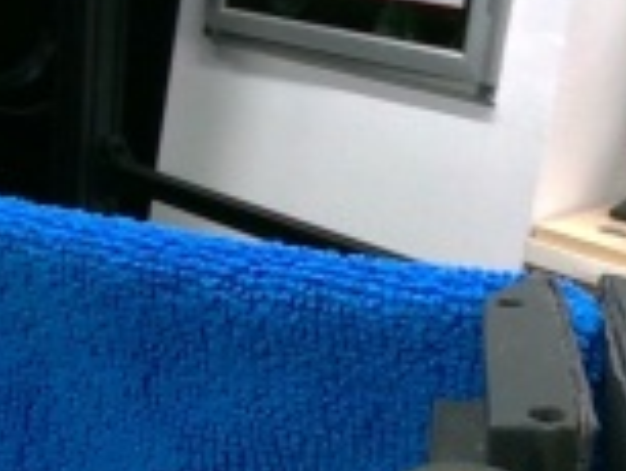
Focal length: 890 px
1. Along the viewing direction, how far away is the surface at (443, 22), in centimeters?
about 145.4 cm
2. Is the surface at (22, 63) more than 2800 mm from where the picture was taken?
no
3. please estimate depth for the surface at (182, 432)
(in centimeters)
about 14.1 cm
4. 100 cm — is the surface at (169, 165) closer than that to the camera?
no
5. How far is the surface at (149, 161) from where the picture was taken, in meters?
about 1.667 m
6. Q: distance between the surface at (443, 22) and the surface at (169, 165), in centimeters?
about 70.8 cm
